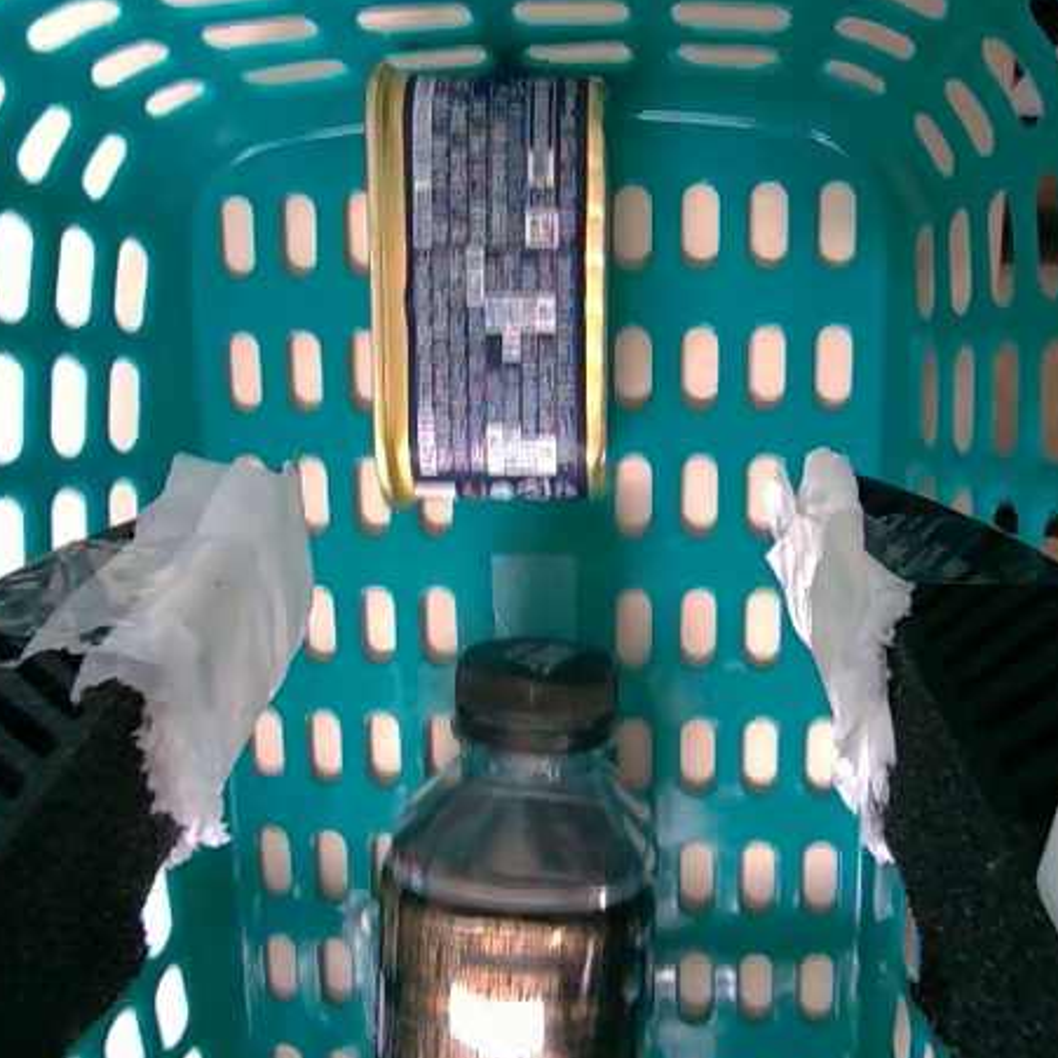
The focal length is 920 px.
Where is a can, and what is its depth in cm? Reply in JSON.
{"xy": [491, 292], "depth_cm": 20.0}
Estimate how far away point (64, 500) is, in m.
0.213
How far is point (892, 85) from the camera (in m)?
0.206
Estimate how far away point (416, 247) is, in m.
0.199
